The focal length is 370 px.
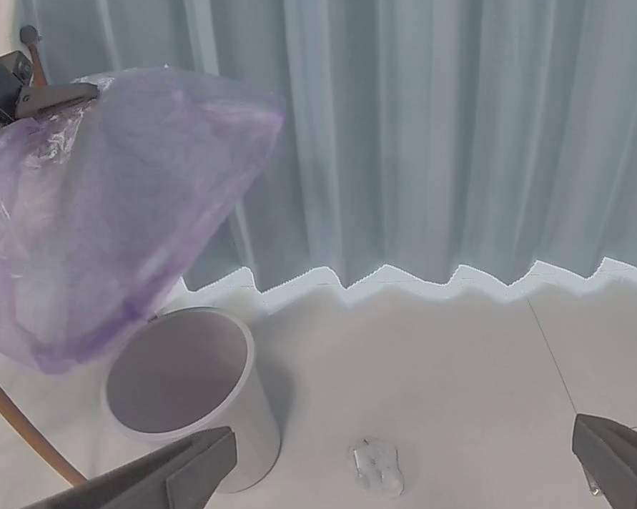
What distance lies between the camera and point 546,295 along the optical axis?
0.78 m

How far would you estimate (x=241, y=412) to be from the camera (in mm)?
473

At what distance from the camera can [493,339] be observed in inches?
28.16

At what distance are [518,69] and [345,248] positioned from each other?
20.45 inches

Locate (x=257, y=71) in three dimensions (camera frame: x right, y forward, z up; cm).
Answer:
(-12.9, 68.0, 34.8)

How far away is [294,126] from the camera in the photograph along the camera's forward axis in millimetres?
769

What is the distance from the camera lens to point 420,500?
0.49 m

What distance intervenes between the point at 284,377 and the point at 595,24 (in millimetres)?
925

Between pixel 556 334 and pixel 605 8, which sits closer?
pixel 605 8

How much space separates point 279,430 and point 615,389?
2.134 ft

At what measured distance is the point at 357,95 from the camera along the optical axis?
0.67m

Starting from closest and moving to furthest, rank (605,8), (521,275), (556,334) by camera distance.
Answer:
(605,8) < (556,334) < (521,275)

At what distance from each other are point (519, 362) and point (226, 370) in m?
0.56

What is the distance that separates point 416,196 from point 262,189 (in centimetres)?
33.3

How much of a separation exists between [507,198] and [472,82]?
26.0 cm

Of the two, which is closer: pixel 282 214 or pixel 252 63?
pixel 252 63

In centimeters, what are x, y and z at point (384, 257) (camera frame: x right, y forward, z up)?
(16.7, 92.2, -0.6)

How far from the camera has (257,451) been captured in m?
0.54

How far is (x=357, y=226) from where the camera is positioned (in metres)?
0.82

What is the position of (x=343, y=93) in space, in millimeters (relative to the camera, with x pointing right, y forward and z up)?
(38, 649, 296)

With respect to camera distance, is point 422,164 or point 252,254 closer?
point 422,164

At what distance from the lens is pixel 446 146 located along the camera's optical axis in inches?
25.86

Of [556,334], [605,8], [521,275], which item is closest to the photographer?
[605,8]
